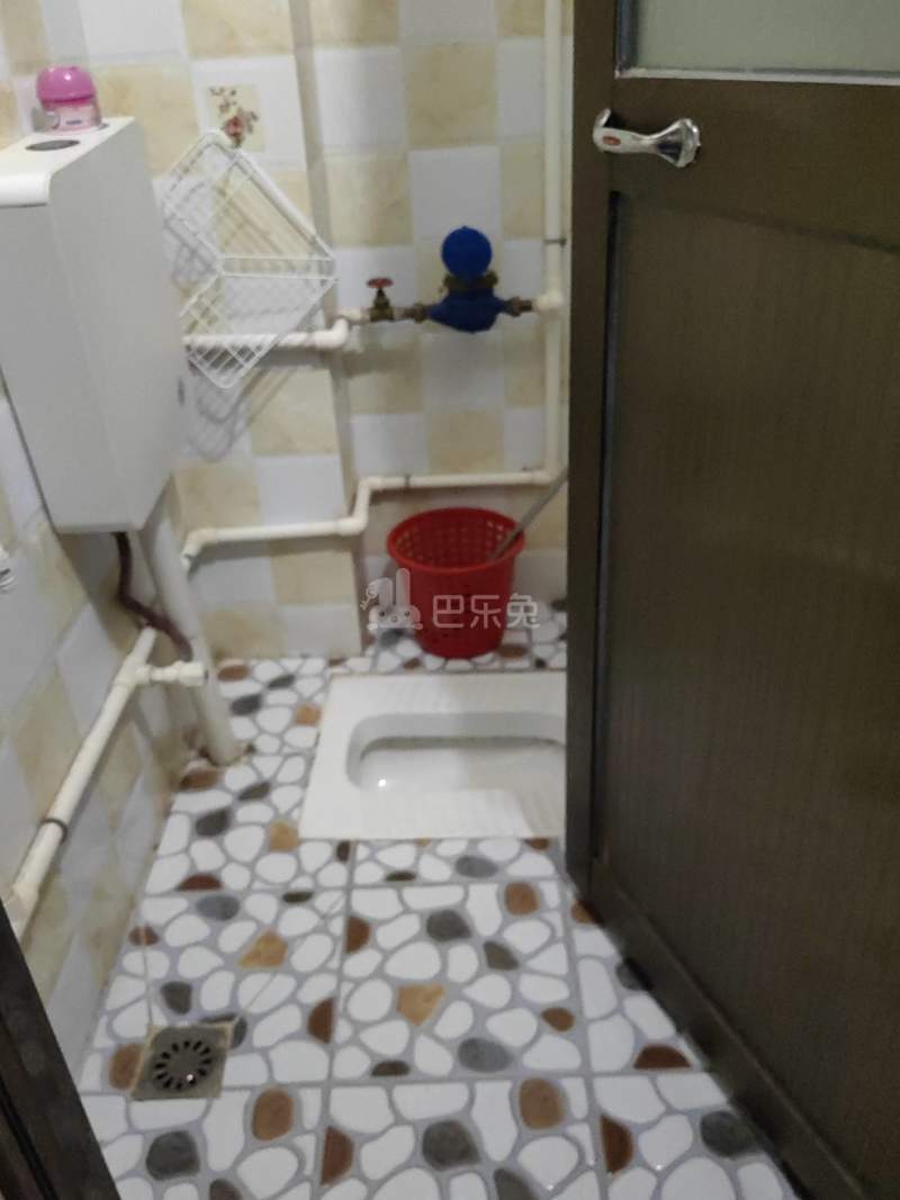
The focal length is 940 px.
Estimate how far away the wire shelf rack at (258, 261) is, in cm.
140.0
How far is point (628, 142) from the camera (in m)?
0.723
